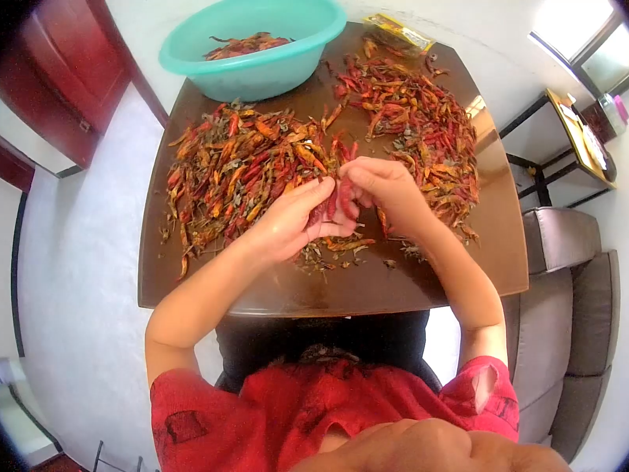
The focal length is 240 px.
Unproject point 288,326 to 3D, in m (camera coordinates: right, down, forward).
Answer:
(-0.055, 0.189, 0.481)

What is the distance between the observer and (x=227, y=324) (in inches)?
18.68

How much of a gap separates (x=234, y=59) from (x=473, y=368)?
0.558 metres

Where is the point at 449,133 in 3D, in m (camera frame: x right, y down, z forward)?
(0.271, -0.210, 0.404)

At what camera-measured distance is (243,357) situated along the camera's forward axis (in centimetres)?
47.5

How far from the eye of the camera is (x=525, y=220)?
0.664 m

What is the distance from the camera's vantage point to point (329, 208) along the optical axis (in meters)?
0.309

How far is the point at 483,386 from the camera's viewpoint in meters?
0.201

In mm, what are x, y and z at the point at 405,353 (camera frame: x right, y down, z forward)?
(208, 270, 480)

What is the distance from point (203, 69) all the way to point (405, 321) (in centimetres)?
61.8

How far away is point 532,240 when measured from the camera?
2.082ft

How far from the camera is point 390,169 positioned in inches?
10.79

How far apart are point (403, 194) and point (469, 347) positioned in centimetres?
27.0

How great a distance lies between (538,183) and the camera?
3.930 feet

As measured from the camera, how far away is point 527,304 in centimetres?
65.1

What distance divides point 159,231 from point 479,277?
19.63 inches

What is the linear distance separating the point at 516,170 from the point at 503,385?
1.821m

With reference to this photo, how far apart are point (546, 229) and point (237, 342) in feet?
3.482
